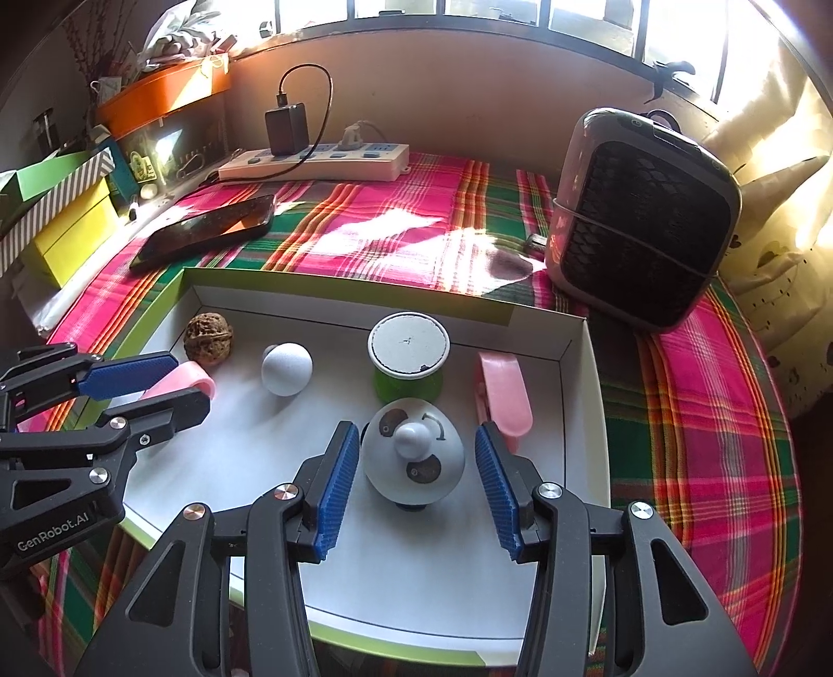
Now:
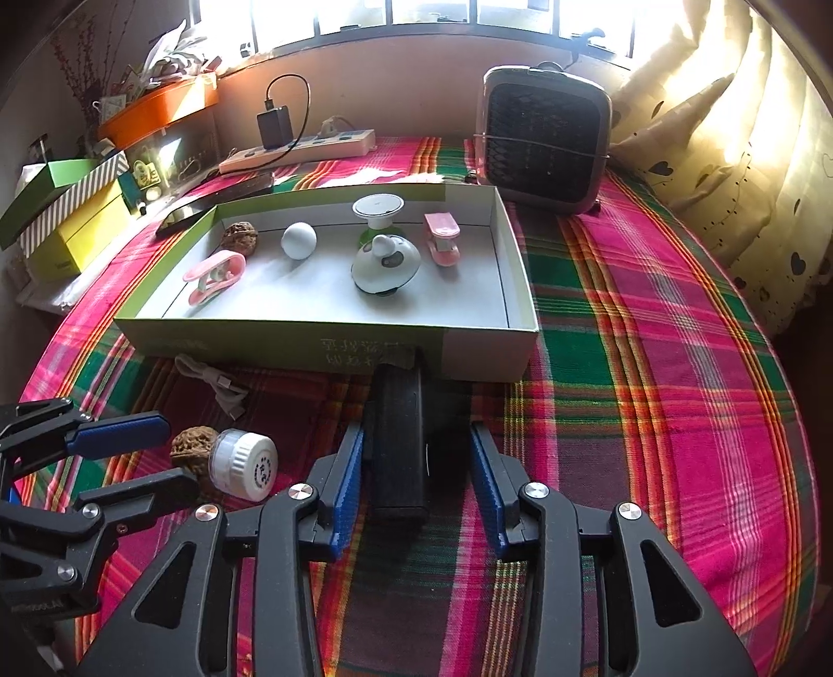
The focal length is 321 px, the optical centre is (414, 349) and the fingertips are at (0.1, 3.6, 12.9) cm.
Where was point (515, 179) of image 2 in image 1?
[598, 282]
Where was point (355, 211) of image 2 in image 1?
[371, 355]
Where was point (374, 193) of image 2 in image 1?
[404, 309]
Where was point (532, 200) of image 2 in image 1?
[612, 311]
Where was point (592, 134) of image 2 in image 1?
[712, 246]
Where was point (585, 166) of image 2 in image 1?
[691, 286]
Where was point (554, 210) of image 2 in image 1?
[634, 327]
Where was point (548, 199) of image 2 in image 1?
[634, 317]
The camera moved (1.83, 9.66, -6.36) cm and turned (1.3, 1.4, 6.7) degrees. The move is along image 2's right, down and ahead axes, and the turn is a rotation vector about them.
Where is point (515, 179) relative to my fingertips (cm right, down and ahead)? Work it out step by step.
In image 1: (598, 282)
Lens distortion: too large to triangulate
Depth ≈ 24.1 cm
Right of the camera ≈ 8.8 cm
Down from the camera ≈ -14.7 cm
Offset = (right, down, depth) - fingertips = (8.8, -14.7, 24.1) - (0.1, 3.6, 12.9) = (8.7, -18.3, 11.2) cm
If I closed now, would that point be between the fingertips? no
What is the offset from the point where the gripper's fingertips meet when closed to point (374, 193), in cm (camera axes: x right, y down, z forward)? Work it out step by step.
In image 1: (404, 309)
Lens distortion: too large to triangulate
Depth ≈ 21.9 cm
Right of the camera ≈ -3.0 cm
Down from the camera ≈ -11.6 cm
Offset = (right, down, depth) - fingertips = (-3.0, -11.6, 21.9) - (0.1, 3.6, 12.9) = (-3.1, -15.2, 9.0) cm
If I closed now, would that point be between the fingertips? no
